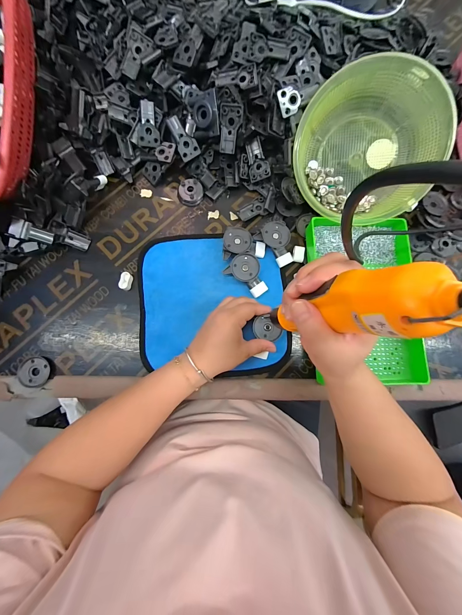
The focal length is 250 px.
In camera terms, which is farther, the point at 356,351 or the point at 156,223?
the point at 156,223

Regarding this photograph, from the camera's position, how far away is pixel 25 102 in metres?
0.327

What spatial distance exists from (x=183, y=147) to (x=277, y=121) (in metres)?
0.145

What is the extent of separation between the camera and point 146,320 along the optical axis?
368 mm

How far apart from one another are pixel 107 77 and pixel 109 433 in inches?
19.39

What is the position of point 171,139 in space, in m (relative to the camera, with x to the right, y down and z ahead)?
(-0.094, -0.268, 0.394)

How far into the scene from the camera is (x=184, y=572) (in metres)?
0.183

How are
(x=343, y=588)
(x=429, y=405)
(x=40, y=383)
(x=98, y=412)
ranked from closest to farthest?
(x=343, y=588) → (x=98, y=412) → (x=40, y=383) → (x=429, y=405)

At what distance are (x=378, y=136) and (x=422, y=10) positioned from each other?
0.382m

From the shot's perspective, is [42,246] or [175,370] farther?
[42,246]

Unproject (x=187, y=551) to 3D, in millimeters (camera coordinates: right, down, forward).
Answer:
(-34, 191, 194)

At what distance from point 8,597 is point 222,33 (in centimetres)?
62.7

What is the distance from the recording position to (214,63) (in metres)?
0.353

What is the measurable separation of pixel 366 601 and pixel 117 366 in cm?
34.2

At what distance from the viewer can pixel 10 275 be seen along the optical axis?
1.202ft

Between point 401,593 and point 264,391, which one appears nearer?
point 401,593

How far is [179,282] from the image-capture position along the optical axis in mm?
382

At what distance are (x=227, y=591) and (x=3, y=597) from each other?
151 millimetres

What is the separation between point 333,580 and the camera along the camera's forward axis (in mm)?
179

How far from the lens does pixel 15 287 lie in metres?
0.374

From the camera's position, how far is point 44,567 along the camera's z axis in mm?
189

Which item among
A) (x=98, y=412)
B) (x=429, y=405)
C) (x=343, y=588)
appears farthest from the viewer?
(x=429, y=405)

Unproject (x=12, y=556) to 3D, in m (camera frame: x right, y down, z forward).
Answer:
(-0.164, 0.187, 0.185)
